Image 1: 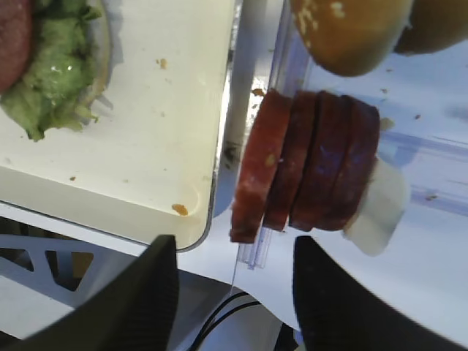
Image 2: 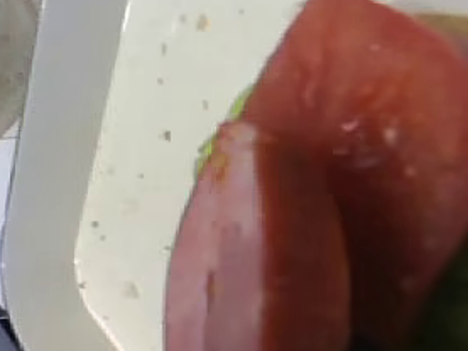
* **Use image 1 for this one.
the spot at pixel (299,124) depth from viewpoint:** 5 in.
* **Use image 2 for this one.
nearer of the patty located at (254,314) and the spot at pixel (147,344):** The patty located at (254,314).
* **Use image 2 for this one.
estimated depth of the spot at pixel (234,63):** 8 in.
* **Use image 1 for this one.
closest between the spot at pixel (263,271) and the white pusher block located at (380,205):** The white pusher block located at (380,205).
